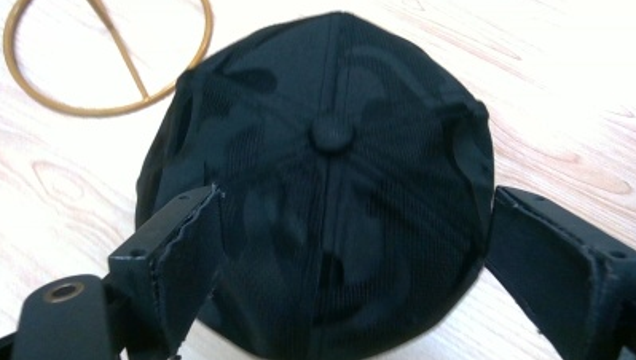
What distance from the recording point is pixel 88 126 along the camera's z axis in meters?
0.253

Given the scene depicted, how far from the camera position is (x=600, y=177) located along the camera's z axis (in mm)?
251

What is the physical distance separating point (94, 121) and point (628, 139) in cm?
40.3

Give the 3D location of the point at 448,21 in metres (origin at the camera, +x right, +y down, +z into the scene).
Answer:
(0.112, -0.135, 0.293)

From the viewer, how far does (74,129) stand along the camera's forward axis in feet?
0.826

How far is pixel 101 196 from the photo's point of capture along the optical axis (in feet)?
0.776

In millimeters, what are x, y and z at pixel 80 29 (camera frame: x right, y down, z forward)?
(-191, -121, 280)

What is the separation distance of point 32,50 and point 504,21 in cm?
38.6

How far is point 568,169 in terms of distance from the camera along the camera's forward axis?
0.252 meters

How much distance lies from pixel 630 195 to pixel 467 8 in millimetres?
195

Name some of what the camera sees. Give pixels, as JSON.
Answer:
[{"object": "black cap", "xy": [322, 190]}]

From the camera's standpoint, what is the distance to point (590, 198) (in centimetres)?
24.5

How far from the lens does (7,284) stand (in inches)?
8.56

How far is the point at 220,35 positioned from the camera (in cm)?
28.1

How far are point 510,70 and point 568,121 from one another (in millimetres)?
59

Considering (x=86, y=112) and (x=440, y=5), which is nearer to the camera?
(x=86, y=112)
